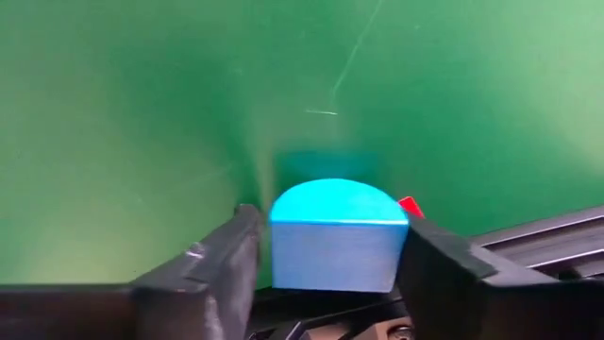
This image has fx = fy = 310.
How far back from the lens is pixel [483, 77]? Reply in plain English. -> The range from the camera to pixel [483, 77] is 9 centimetres.
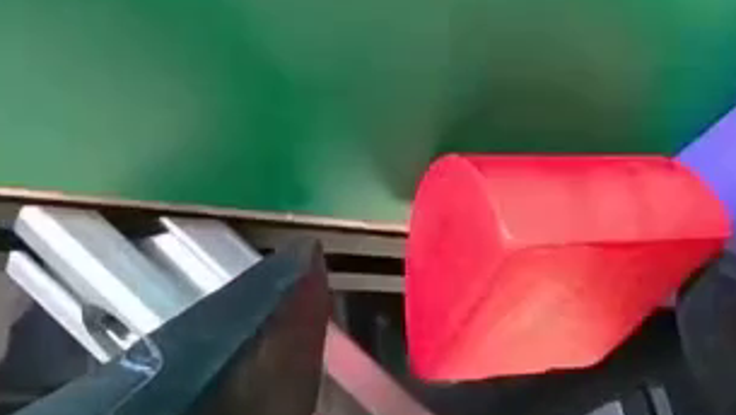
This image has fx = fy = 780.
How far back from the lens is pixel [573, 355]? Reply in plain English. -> The range from the camera to pixel [573, 355] is 11 centimetres.
